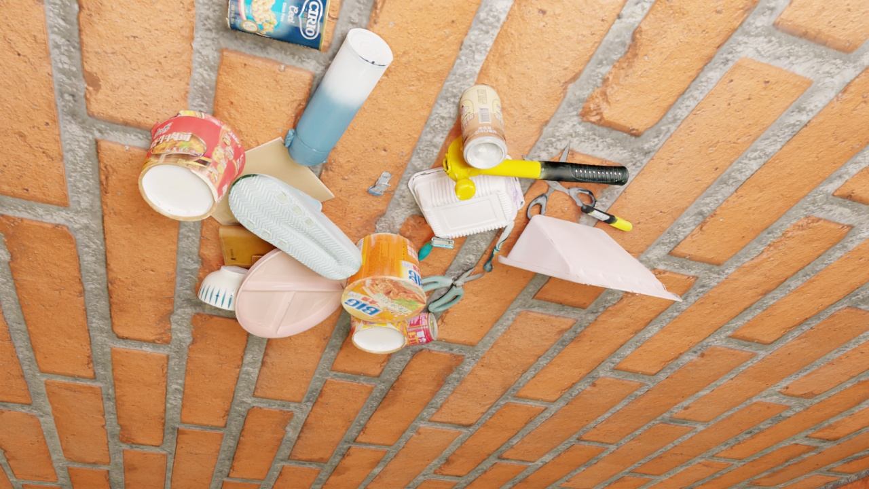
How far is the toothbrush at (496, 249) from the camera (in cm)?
112.2
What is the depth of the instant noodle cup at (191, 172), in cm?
90.4
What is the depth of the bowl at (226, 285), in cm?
116.7
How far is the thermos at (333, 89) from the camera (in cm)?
85.0
